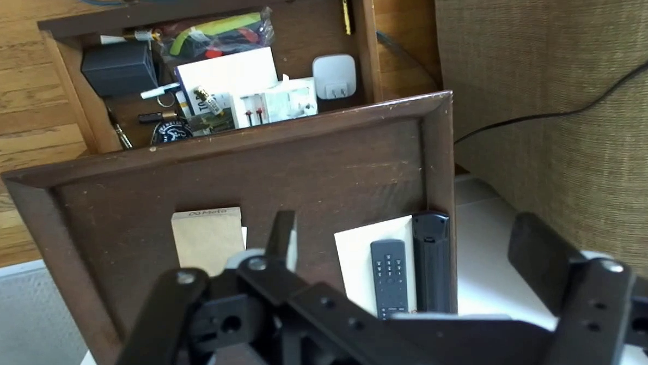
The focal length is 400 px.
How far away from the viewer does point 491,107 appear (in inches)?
30.90

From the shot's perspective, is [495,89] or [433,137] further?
[495,89]

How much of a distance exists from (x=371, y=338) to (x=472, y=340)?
2.5 centimetres

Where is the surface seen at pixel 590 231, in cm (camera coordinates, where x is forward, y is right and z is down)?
(59.4, 39.6, 7.3)

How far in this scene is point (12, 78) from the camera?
104.7cm

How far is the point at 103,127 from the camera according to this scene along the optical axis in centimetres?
51.4

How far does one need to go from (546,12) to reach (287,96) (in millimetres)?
387

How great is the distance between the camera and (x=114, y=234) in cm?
49.5

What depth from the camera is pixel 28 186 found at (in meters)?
0.443

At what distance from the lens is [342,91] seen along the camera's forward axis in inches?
21.92

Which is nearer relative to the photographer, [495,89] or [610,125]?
[610,125]

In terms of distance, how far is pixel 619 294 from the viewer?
97 mm

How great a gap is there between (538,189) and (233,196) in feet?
1.719

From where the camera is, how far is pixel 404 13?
1.074m

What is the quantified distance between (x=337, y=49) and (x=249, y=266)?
1.569 ft

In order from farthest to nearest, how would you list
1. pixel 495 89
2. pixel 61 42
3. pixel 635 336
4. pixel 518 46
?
pixel 495 89, pixel 518 46, pixel 61 42, pixel 635 336

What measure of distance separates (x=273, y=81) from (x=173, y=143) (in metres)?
0.164

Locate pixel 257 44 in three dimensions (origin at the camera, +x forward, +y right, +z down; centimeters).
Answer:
(52.4, -8.7, -18.1)

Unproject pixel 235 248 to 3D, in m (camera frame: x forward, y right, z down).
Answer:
(0.501, -0.111, 0.082)

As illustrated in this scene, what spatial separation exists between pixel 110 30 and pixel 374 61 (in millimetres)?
334

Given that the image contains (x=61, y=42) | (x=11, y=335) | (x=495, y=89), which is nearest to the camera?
(x=61, y=42)

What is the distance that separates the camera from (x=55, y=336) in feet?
4.360

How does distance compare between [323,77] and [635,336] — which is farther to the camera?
[323,77]
